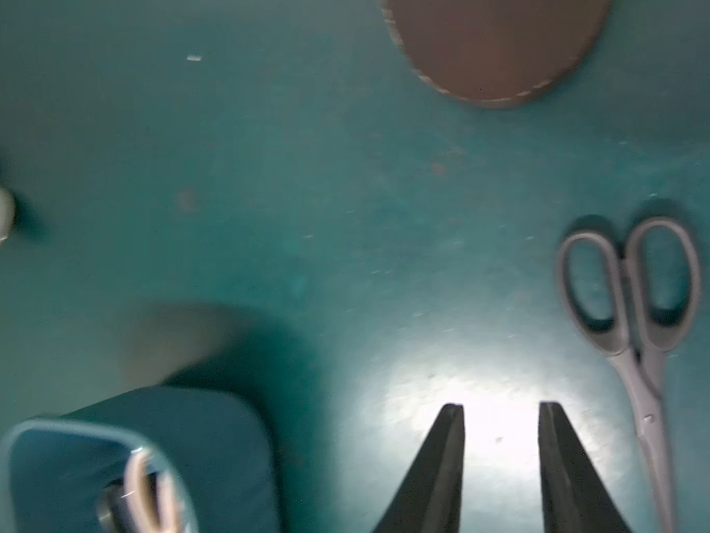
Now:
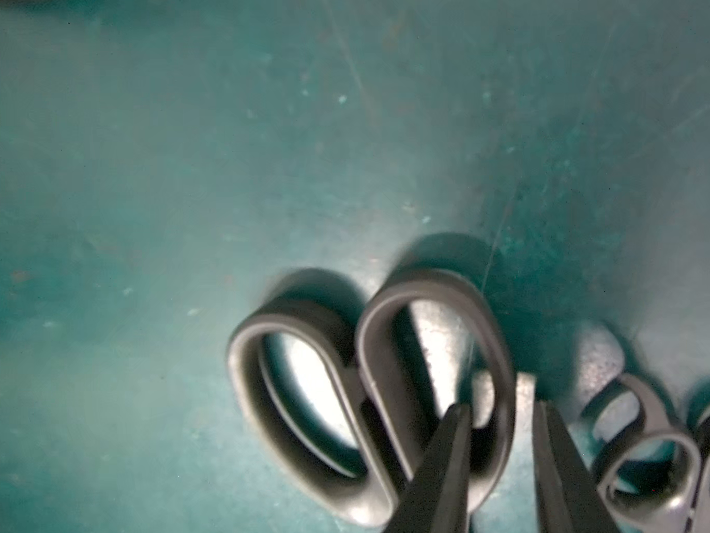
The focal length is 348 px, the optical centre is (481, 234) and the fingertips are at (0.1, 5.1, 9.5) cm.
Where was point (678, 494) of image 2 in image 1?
out of view
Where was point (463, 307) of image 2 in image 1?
[677, 229]
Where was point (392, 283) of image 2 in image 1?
[642, 218]
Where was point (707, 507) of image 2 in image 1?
out of view
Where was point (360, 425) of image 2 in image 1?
[619, 295]
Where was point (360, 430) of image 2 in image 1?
[618, 298]
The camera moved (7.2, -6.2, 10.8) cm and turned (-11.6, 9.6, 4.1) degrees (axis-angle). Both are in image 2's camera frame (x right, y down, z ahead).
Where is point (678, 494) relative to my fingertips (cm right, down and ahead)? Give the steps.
In image 1: out of view, so can't triangulate
Depth ≈ 9.3 cm
Right of the camera ≈ 5.3 cm
Down from the camera ≈ 6.5 cm
From the fingertips = (right, down, depth) - fingertips = (5.3, 6.5, 9.3) - (0.1, 5.1, 9.5) = (5.2, 1.4, -0.2) cm
Between the fingers? no
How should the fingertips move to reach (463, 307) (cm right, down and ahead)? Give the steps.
In image 1: (677, 229)
Lens distortion: small
Without the rotation = (677, 229) rotated by (11.6, -9.6, -4.1) degrees = (607, 149)
Shift in y = 149 - 307 = -158 px
Pixels from centre = 149 - 234 = -85 px
Depth = (focal length · move down - pixels from centre · move ahead) / shift = (348 · (-6.2) - (-85) · 10.8) / (-158) = (-2157.6 - (-918)) / (-158) = -1239.6 / (-158) = 7.8 cm
Right of the camera = (x - centre x) · depth / focal length = (463 - 481) · 7.8 / 348 = -0.4 cm
Down from the camera = (y - centre y) · depth / focal length = (307 - 234) · 7.8 / 348 = 1.6 cm
From the fingertips = (right, down, depth) - fingertips = (-0.4, 1.6, 7.8) - (0.1, 5.1, 9.5) = (-0.5, -3.5, -1.7) cm
Between the fingers? no
